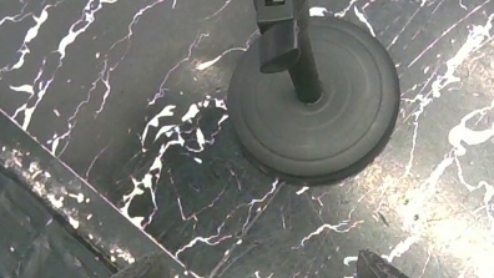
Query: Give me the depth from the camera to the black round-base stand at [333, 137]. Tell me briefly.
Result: It's about 12.7 in away.
